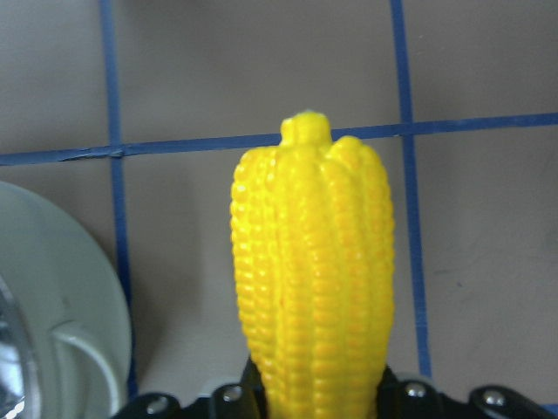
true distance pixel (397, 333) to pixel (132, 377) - 222 mm.
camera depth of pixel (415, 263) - 329 mm.
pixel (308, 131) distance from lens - 132 mm.
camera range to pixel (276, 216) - 123 mm.
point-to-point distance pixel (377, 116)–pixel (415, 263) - 124 mm.
